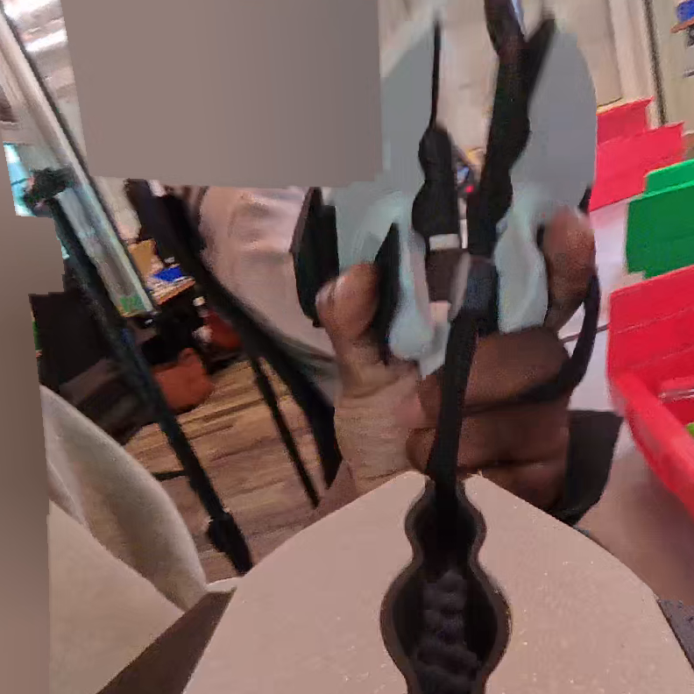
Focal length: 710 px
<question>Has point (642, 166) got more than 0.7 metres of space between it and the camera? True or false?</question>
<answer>True.</answer>
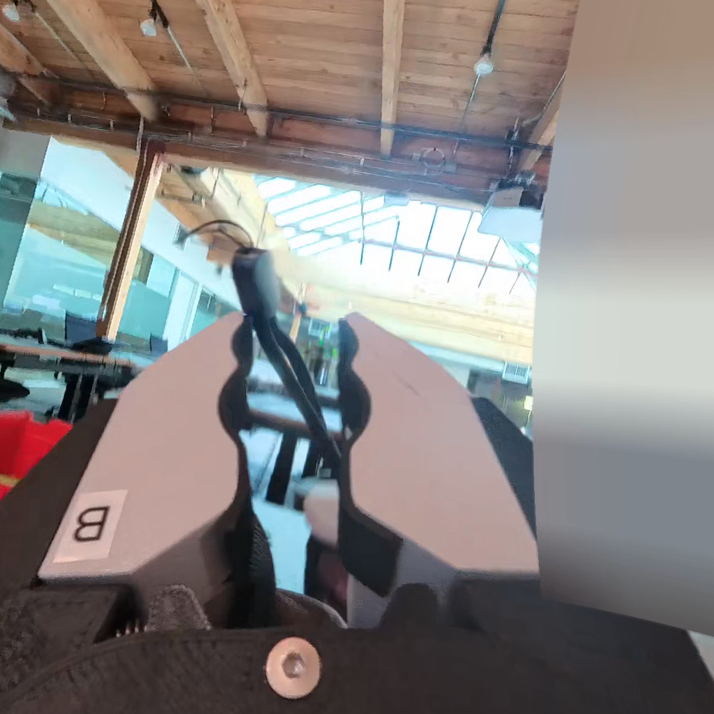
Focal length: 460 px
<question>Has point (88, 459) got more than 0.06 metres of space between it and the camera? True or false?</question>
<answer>True.</answer>
